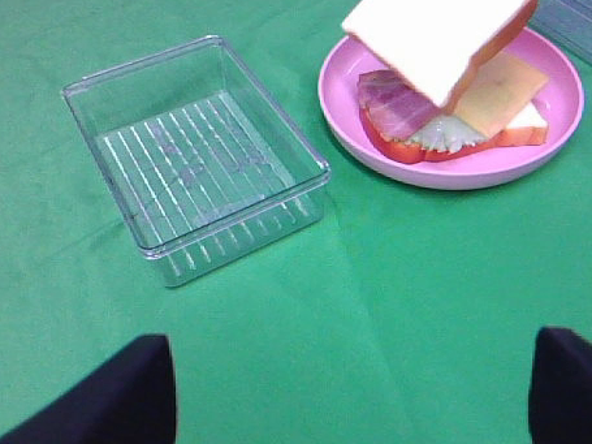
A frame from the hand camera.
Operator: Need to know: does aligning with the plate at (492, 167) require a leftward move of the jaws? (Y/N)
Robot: N
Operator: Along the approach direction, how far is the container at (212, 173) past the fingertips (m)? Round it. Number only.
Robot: 0.37
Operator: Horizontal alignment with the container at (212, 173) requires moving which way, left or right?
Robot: left
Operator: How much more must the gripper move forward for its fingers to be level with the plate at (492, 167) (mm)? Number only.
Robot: 366
